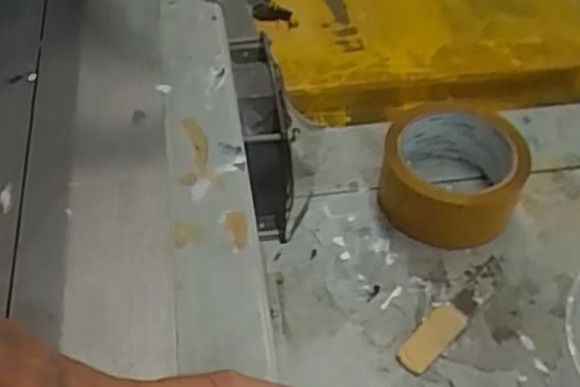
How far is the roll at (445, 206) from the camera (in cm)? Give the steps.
Endpoints: (379, 173), (530, 173)
Actual size ≈ 10.8 cm
Size in the image = 530 − 379 = 151 px
Focal length ≈ 730 px
Distance = focal length × actual size ÷ size in the image = 730 × 10.8 ÷ 151 = 52.2 cm
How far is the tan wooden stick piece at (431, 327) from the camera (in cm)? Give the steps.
Endpoints: (473, 292), (404, 366)
Actual size ≈ 6.5 cm
Size in the image = √((473 − 404)² + (366 − 292)²) = 101 px
Distance = focal length × actual size ÷ size in the image = 730 × 6.5 ÷ 101 = 47.0 cm
